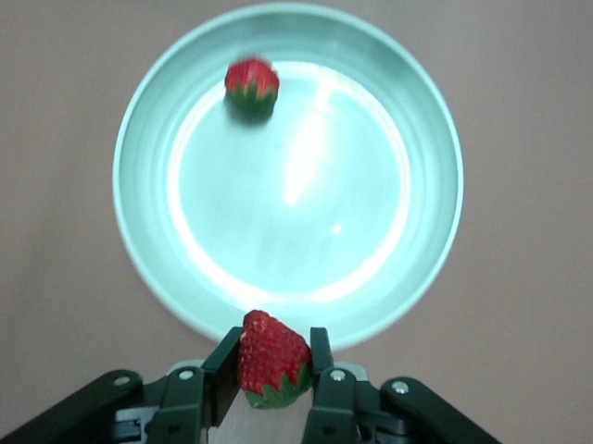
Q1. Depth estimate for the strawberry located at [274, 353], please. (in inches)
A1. 5.1

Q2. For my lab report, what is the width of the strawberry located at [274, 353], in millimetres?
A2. 26

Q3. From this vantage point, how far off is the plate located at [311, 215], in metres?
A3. 0.223

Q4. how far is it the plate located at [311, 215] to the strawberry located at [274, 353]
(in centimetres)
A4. 10.9

